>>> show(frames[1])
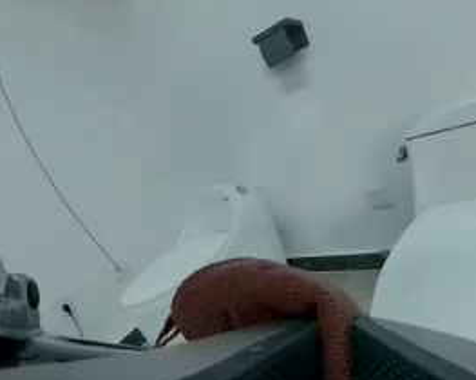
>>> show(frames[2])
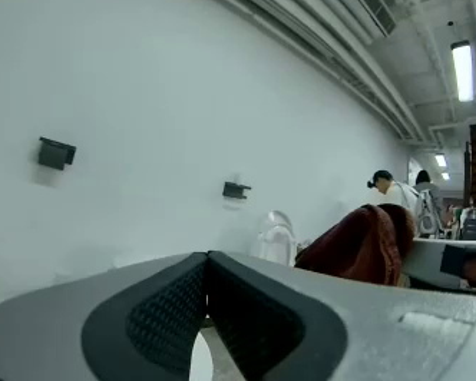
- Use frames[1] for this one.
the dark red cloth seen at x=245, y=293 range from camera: 111 millimetres
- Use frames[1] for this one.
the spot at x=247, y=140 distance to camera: 1336 millimetres
